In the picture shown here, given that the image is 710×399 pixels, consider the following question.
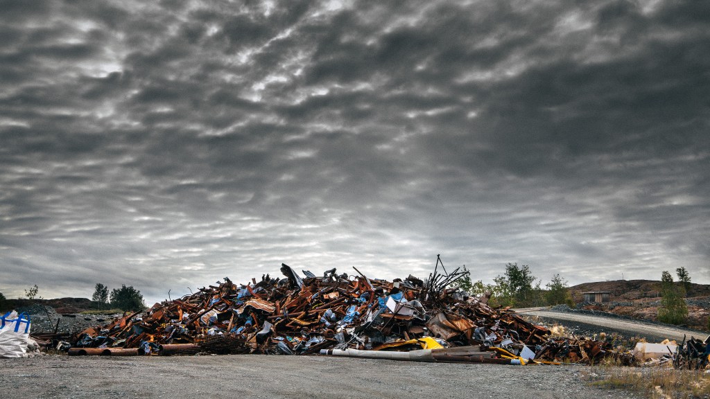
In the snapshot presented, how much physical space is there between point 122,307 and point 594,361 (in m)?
56.8

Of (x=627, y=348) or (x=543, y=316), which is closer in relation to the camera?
(x=627, y=348)

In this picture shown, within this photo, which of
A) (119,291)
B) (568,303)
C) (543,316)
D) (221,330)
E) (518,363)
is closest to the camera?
(518,363)

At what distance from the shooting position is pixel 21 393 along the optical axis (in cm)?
592

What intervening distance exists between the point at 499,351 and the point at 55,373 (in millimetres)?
9810

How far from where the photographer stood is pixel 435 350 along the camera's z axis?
37.2ft

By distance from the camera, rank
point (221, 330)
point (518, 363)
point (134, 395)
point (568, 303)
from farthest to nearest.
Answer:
point (568, 303)
point (221, 330)
point (518, 363)
point (134, 395)

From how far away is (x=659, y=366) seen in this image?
11188 mm

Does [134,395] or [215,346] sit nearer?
[134,395]

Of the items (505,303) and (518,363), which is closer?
(518,363)

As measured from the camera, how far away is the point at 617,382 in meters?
7.64

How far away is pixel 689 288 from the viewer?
216 ft

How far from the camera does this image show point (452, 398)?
685 cm

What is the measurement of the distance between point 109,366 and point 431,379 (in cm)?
616

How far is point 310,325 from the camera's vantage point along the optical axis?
1438 centimetres

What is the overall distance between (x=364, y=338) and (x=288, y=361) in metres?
2.62

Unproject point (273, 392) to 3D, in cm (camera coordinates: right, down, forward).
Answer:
(-118, 279, 674)

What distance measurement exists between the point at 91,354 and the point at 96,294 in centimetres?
6831

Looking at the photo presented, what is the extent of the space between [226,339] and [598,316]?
2446 centimetres

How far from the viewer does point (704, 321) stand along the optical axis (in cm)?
3472

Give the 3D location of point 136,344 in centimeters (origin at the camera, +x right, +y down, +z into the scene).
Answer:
(-651, 432, 1387)

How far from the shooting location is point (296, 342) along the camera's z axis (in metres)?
13.4

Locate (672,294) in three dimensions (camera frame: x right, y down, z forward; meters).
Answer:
(23.69, 7.12, 34.81)
